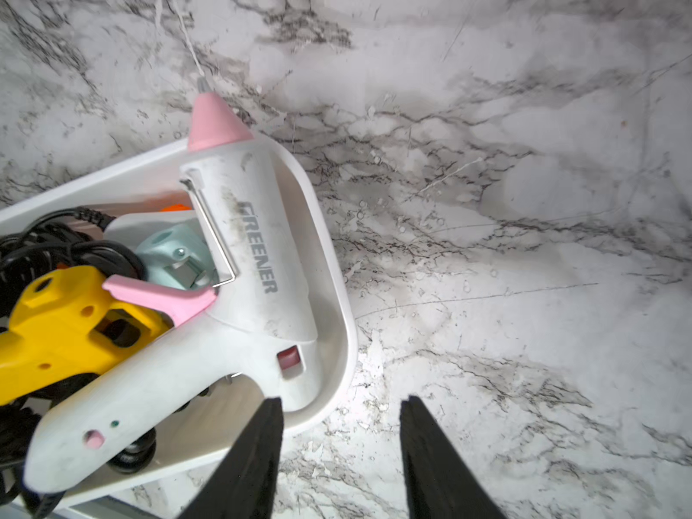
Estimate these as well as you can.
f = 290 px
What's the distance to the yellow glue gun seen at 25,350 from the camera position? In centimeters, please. 12.7
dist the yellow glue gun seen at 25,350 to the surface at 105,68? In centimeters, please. 20.1
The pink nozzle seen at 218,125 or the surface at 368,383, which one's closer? pink nozzle seen at 218,125
